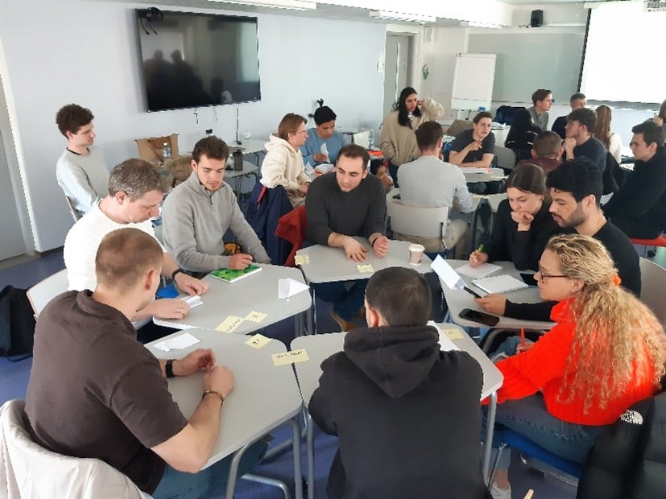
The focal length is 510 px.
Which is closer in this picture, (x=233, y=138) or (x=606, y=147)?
(x=606, y=147)

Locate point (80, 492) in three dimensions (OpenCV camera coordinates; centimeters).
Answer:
(-65, 62, 131)

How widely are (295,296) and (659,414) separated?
157 cm

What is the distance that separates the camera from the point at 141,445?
1573 millimetres

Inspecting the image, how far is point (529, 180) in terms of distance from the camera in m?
2.95

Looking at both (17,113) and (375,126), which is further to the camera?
(375,126)

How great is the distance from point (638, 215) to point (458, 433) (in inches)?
148

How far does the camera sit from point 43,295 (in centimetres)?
230

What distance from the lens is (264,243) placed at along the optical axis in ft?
12.3

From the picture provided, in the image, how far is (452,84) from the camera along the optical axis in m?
10.9

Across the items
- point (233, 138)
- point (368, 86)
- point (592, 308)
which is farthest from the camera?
point (368, 86)

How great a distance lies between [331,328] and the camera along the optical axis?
12.8ft

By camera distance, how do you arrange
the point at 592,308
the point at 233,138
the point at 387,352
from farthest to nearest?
the point at 233,138 > the point at 592,308 > the point at 387,352

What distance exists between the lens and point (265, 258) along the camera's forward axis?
3180 millimetres

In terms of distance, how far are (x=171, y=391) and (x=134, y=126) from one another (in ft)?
15.6

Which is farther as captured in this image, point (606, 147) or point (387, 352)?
point (606, 147)

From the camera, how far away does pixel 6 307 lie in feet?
11.2

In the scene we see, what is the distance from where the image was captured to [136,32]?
564 centimetres

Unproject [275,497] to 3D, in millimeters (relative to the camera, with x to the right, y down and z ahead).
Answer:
(-271, 1178, 2426)

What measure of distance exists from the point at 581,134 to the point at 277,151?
115 inches

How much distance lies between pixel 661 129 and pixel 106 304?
4592 mm

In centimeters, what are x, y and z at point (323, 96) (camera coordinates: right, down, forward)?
(-16, -257, 862)

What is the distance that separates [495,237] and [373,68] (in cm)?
733
